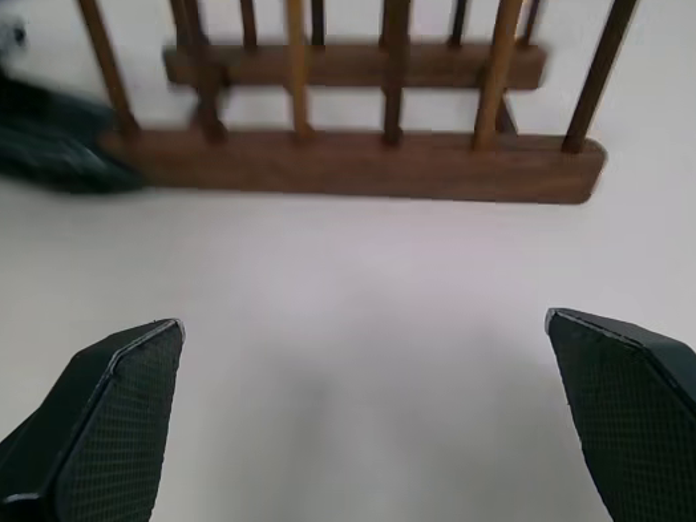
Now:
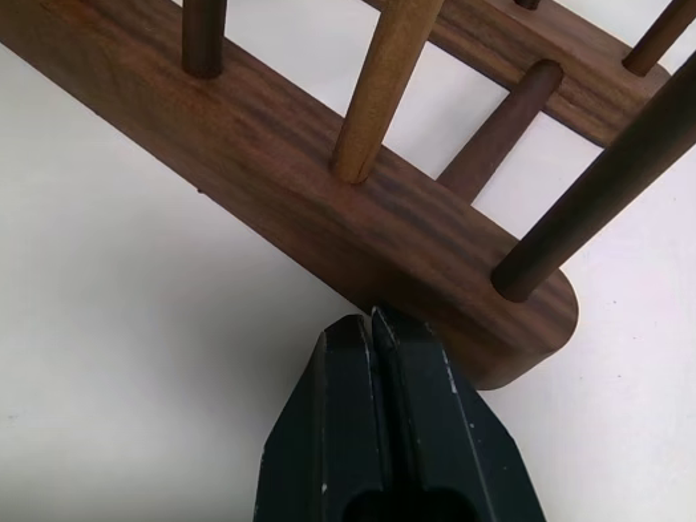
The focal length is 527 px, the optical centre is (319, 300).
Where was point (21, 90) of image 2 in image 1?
[252, 258]
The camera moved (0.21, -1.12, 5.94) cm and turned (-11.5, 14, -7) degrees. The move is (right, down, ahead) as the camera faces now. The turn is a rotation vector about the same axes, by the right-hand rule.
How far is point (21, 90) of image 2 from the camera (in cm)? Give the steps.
Match in image 1: (252, 258)
Lens distortion: small
Corrected for the turn = (252, 258) rotated by (11.5, -14, 7) degrees = (122, 124)
Parallax in x = 122 − 21 = 101 px
Pixels from centre = 122 − 319 = -197 px
Depth = (focal length × move right − pixels from centre × move ahead) ÷ parallax = (527 × 0.21 − (-197) × 5.94) ÷ 101 = (110.67 − (-1170.18)) ÷ 101 = 1280.85 ÷ 101 = 12.7 cm
